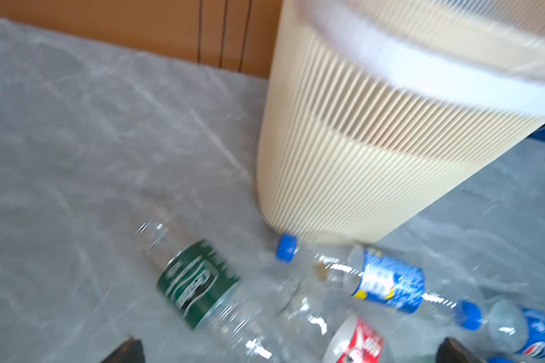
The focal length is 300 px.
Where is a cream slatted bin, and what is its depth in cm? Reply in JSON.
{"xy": [441, 39], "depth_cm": 16.4}
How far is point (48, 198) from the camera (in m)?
0.343
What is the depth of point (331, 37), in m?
0.196
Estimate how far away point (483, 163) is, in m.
0.267
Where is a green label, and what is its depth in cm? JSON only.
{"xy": [195, 280], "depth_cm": 28.0}
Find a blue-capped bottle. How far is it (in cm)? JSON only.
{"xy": [357, 270], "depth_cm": 34.1}
